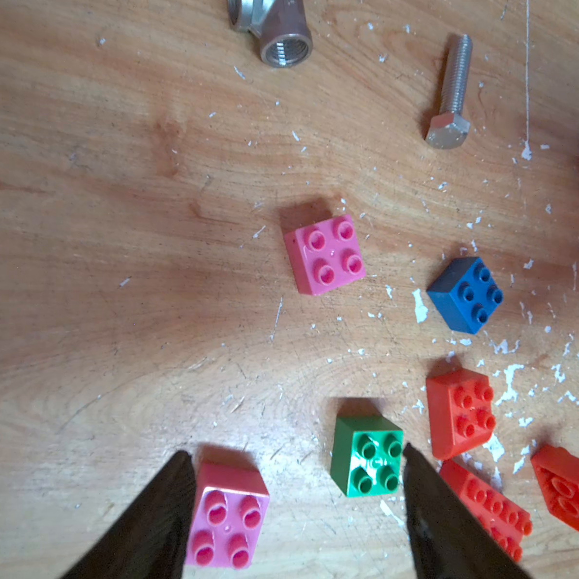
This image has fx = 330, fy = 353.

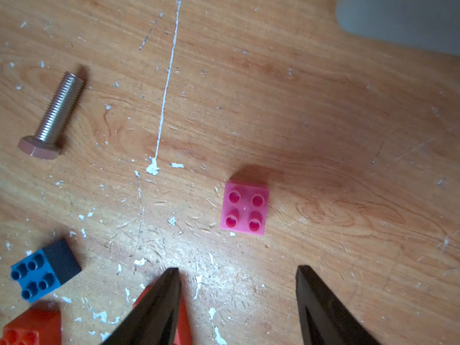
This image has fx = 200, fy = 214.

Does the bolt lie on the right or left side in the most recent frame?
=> Left.
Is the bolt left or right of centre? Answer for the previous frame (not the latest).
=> Right.
